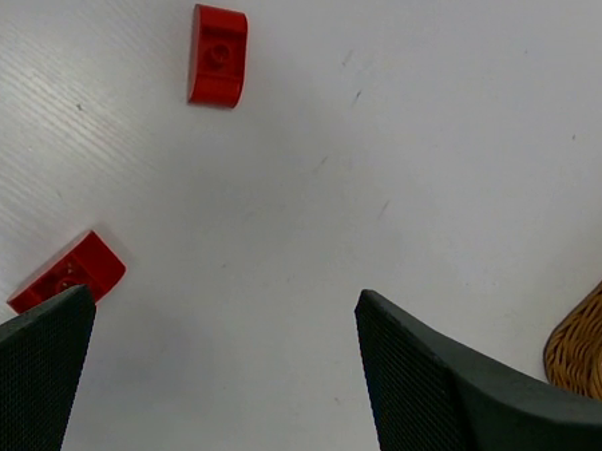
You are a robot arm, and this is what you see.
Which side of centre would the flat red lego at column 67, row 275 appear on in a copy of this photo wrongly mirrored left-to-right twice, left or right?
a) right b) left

b

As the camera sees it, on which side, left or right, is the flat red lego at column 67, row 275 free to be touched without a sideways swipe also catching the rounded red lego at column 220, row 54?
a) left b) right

a

